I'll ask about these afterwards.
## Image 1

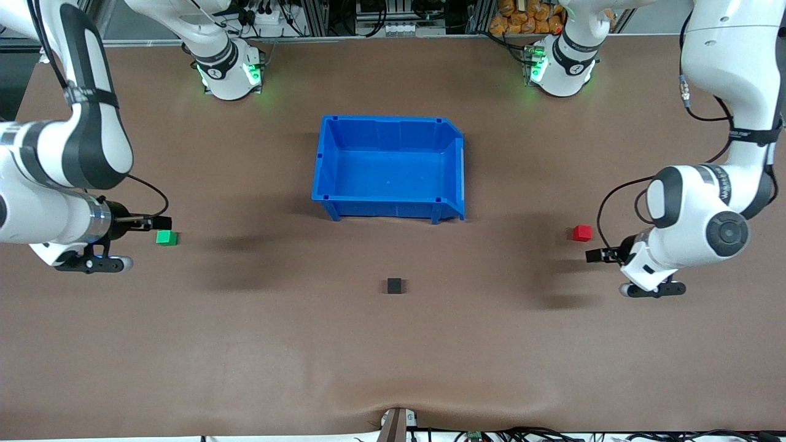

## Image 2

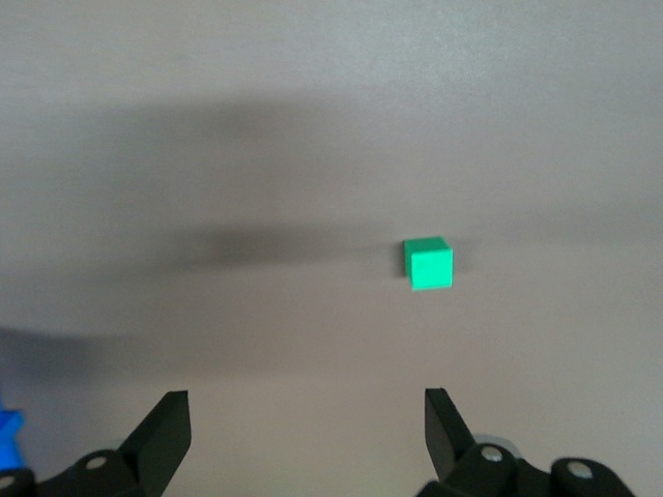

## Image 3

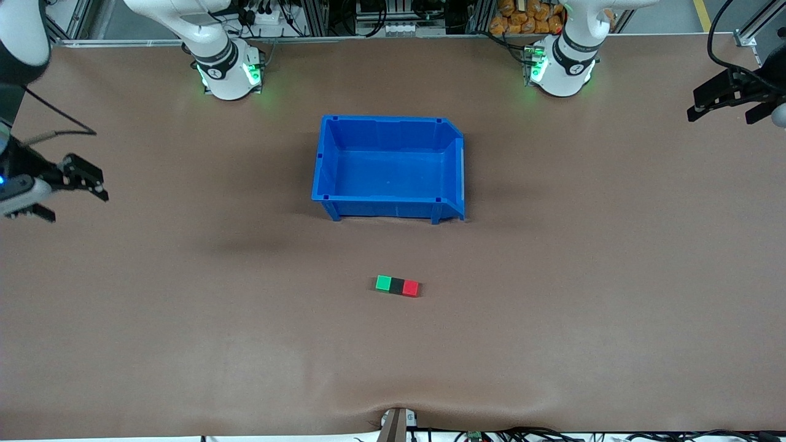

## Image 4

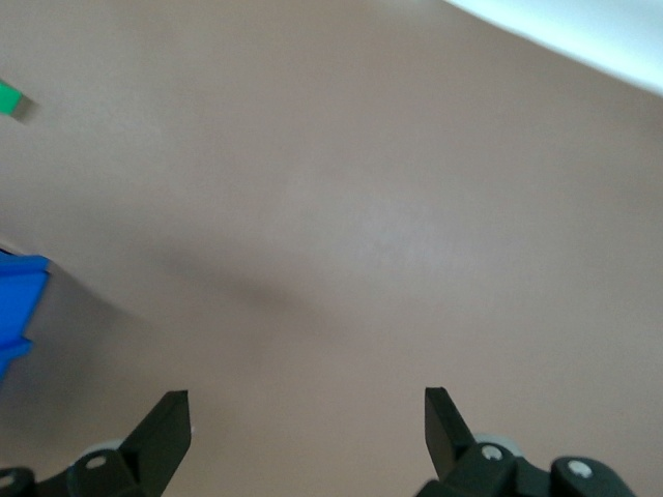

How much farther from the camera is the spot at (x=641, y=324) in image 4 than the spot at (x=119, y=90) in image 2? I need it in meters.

0.227 meters

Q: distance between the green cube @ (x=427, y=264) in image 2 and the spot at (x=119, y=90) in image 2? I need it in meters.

0.289 meters

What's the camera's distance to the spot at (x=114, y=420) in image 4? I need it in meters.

0.564 meters

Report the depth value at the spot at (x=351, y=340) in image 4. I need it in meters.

0.555 meters

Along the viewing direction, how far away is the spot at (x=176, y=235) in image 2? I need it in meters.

0.366 meters

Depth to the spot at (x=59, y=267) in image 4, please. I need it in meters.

0.561 meters

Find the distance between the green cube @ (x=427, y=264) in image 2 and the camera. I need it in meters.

0.345 meters

